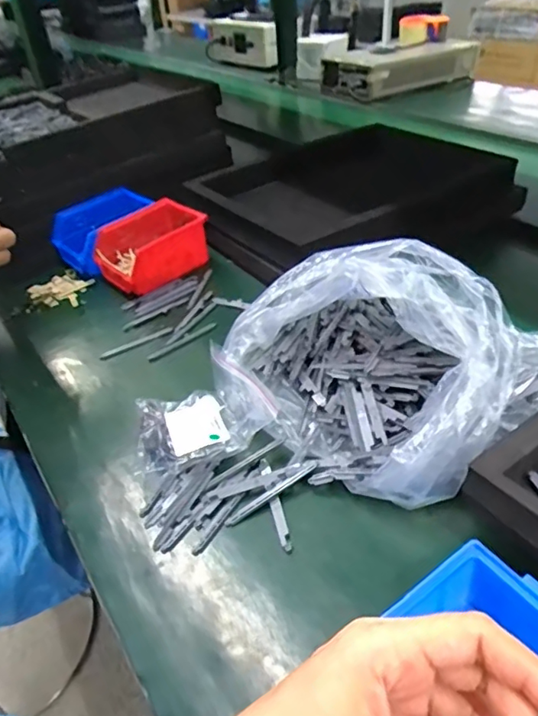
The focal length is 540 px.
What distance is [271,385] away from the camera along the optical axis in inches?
20.59

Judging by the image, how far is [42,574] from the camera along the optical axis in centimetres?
72.6

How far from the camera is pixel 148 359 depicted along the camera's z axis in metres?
0.631

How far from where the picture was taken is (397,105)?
1.431m

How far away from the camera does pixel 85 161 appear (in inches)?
31.33

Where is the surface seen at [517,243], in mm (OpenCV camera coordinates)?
(390, -179, 847)

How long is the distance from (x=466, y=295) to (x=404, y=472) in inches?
5.90

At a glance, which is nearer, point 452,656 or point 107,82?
point 452,656

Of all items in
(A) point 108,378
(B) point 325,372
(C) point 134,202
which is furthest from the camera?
(C) point 134,202

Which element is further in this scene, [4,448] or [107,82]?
[107,82]

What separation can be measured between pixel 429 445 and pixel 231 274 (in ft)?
1.391

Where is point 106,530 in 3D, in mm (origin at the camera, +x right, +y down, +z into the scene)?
(-140, 149, 466)

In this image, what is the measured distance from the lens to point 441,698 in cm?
21.8

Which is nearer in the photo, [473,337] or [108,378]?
[473,337]

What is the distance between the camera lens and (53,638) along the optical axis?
1.133 meters

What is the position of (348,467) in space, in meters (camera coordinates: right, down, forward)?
(0.067, 0.093, 0.456)

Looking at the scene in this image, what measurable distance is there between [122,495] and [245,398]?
142 millimetres

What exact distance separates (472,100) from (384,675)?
1.535 m

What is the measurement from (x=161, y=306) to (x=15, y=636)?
2.873ft

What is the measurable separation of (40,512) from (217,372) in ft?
1.283

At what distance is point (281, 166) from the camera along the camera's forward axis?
866mm

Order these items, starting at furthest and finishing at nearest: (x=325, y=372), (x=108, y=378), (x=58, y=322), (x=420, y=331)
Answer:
1. (x=58, y=322)
2. (x=108, y=378)
3. (x=325, y=372)
4. (x=420, y=331)

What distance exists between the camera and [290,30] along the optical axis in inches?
59.21
